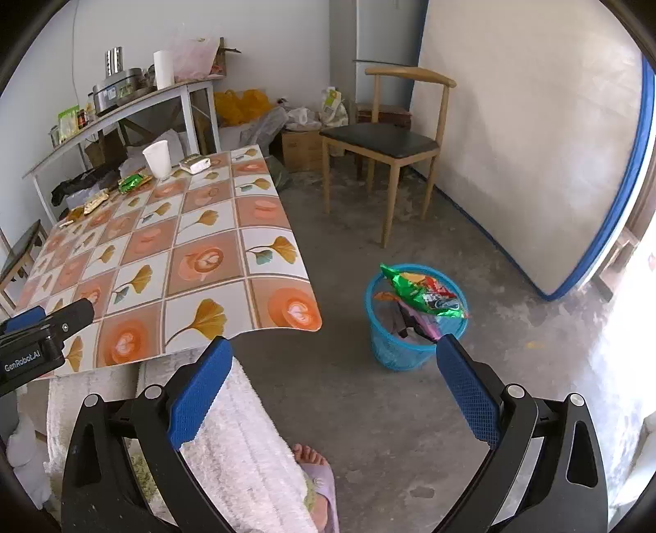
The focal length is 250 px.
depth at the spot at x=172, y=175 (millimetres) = 500
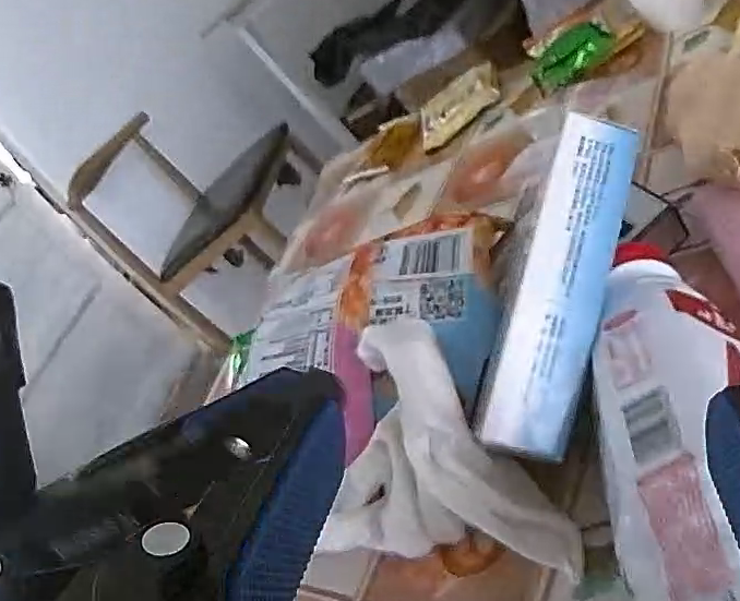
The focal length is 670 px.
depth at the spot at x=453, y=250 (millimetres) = 336
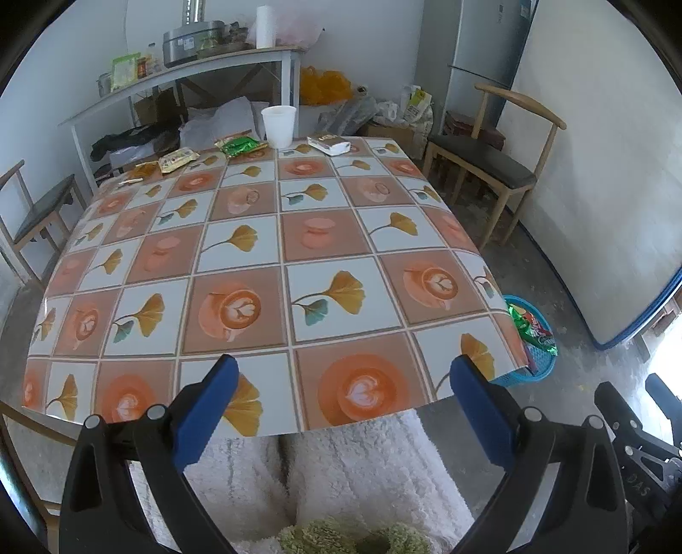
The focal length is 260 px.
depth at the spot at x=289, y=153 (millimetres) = 464
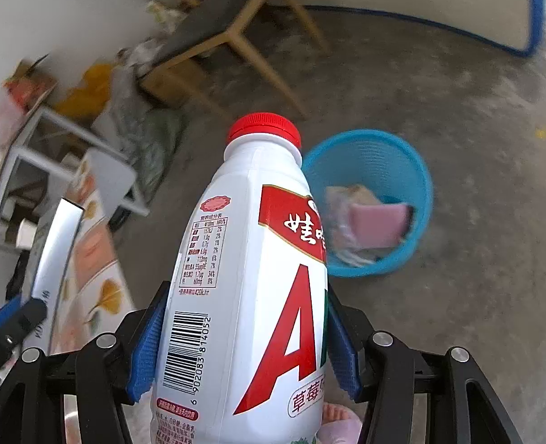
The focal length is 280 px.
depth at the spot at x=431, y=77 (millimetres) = 607
